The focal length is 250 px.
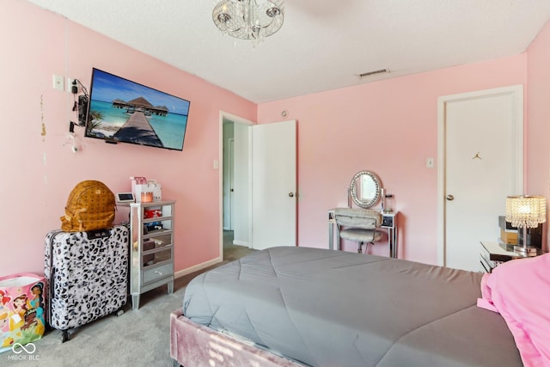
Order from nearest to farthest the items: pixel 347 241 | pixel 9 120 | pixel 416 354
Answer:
pixel 416 354 < pixel 9 120 < pixel 347 241

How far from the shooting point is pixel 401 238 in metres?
3.16

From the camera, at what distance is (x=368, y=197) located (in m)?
3.32

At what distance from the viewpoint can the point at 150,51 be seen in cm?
250

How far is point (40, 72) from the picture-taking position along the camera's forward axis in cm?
190

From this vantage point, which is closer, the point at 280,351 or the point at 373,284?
the point at 280,351

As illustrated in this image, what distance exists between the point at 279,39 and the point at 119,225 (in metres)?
2.16

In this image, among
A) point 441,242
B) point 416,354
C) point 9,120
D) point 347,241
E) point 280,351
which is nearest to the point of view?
point 416,354

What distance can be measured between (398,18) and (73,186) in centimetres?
298

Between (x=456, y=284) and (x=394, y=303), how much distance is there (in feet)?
1.50

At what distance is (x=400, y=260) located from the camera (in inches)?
68.4

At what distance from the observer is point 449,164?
2922 mm

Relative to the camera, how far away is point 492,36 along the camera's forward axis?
7.33ft

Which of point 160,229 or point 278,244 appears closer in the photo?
point 160,229

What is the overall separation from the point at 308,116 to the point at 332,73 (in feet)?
2.83

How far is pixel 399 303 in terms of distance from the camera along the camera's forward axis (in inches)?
45.1

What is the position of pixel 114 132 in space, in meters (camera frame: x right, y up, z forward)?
(-1.42, 0.45, 2.22)

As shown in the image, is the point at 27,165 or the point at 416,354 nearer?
the point at 416,354

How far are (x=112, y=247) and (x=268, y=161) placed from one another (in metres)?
2.52

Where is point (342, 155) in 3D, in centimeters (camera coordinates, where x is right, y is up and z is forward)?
(96, 39, 353)

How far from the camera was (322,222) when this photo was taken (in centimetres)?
367

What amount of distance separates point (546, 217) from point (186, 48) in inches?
138

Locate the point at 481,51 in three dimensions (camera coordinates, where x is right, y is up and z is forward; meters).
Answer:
(2.08, 1.32, 2.51)
